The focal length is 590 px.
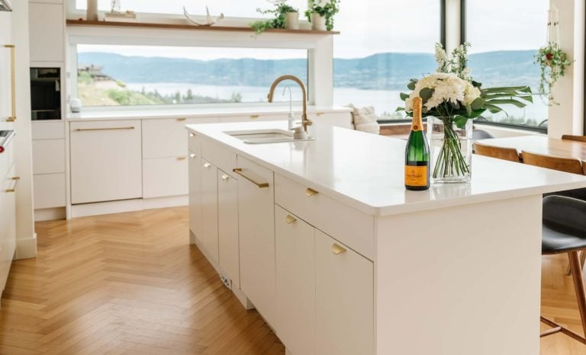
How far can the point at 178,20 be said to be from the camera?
6359 mm

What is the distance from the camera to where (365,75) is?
7.64 m

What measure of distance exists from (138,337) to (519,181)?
1.89 m

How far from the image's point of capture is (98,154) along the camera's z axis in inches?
213

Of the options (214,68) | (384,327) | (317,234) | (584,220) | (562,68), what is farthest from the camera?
(214,68)

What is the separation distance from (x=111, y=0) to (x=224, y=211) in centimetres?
357

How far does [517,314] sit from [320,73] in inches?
209

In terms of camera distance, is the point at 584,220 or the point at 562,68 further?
the point at 562,68

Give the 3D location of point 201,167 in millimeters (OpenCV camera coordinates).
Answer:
(-618, -69, 3980)

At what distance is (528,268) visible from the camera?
81.0 inches

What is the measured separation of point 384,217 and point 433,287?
0.31 meters

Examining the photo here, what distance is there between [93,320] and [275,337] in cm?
98

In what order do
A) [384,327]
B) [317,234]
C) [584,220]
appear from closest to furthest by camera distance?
[384,327]
[317,234]
[584,220]

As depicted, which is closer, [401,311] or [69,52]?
[401,311]

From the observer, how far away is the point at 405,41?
25.6 ft

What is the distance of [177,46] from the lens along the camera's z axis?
6453 millimetres

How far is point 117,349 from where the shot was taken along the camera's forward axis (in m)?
2.74

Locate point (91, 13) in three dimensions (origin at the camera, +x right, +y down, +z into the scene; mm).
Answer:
(-1970, -1611, 5805)

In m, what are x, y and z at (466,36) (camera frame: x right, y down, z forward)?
(2.27, -1.84, 7.74)

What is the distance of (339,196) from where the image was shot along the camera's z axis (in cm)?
191

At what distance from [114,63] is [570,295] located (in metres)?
4.87

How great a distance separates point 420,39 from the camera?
7891mm

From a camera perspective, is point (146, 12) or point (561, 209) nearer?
point (561, 209)
